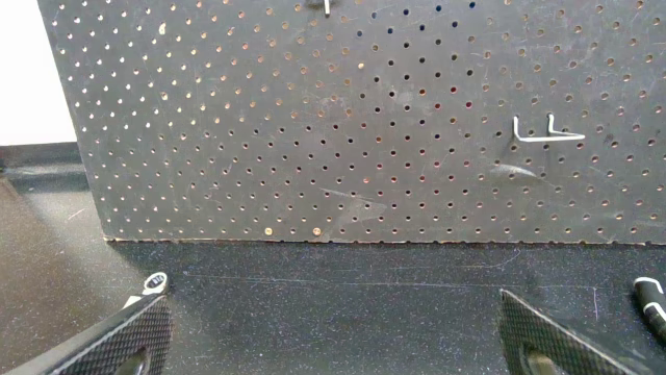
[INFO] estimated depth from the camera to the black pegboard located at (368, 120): 11.9 inches
